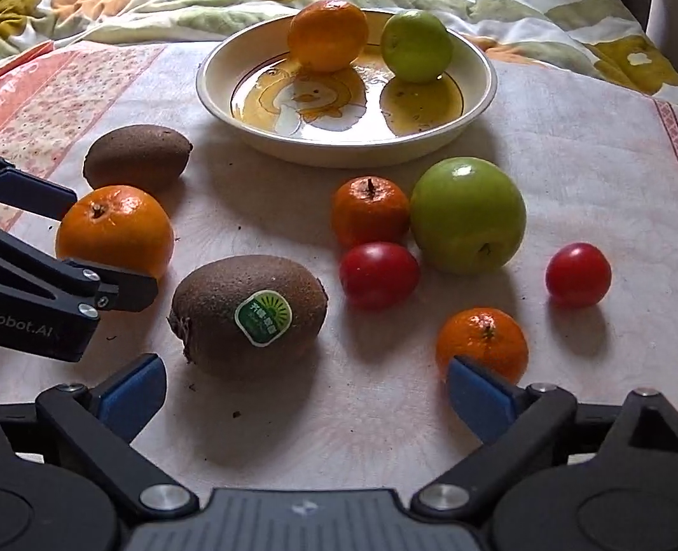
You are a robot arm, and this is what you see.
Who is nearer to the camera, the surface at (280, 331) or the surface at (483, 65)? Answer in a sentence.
The surface at (280, 331) and the surface at (483, 65) differ in depth, and the closer of them is the surface at (280, 331).
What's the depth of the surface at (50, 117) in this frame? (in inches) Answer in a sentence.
The camera sees the surface at (50, 117) at a depth of 13.0 in.
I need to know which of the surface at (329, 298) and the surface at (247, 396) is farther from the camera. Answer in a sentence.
As for the surface at (329, 298) and the surface at (247, 396), the farther away is the surface at (329, 298).
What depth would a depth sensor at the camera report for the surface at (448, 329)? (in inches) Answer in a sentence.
The depth of the surface at (448, 329) is 7.1 in.
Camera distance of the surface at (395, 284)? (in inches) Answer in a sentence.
Looking through the camera, the surface at (395, 284) is about 7.9 in away.
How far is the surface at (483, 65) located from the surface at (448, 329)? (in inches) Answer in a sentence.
distance from the surface at (483, 65) to the surface at (448, 329) is roughly 8.1 in
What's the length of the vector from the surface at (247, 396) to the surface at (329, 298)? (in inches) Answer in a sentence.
The segment joining the surface at (247, 396) and the surface at (329, 298) has a length of 2.3 in.
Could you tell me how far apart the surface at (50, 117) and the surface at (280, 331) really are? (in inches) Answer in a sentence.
Measured point to point, the surface at (50, 117) and the surface at (280, 331) are 12.2 in apart.
